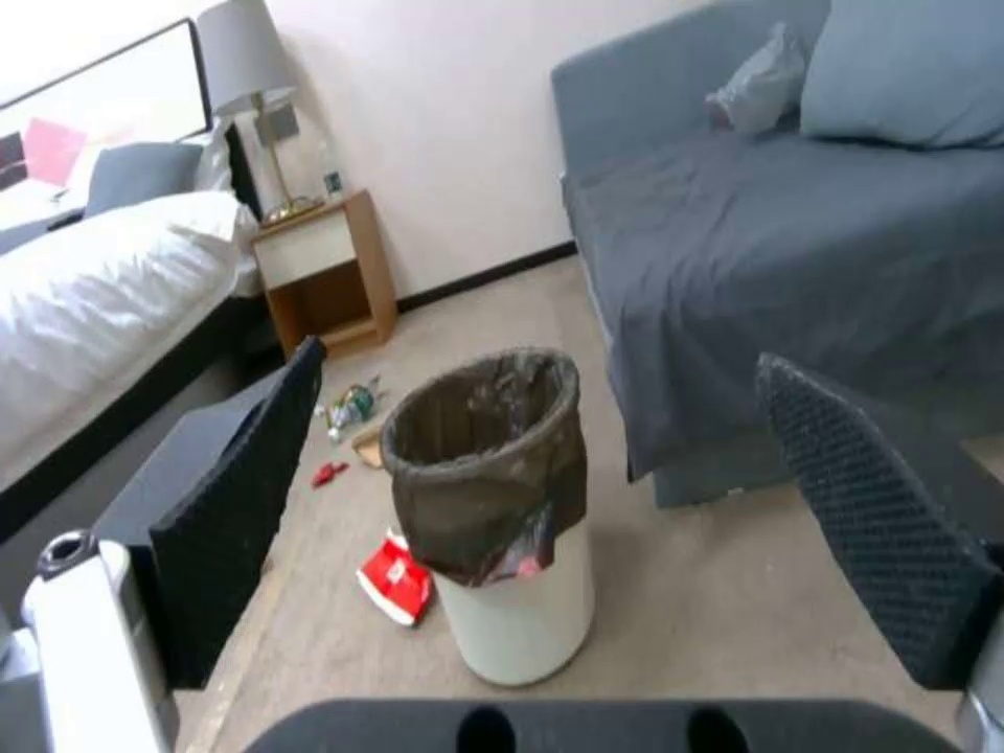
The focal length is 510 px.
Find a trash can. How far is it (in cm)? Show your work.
Pixel: (482, 514)
Endpoints: (401, 529), (585, 510)
Apparent size = √((585 - 401)² + (529 - 510)²) = 185 px
Actual size ≈ 21.1 cm
Depth = focal length × actual size / apparent size = 510 × 21.1 / 185 = 58.2 cm
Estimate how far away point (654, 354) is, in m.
0.66
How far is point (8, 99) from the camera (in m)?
1.92
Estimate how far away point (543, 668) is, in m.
0.61
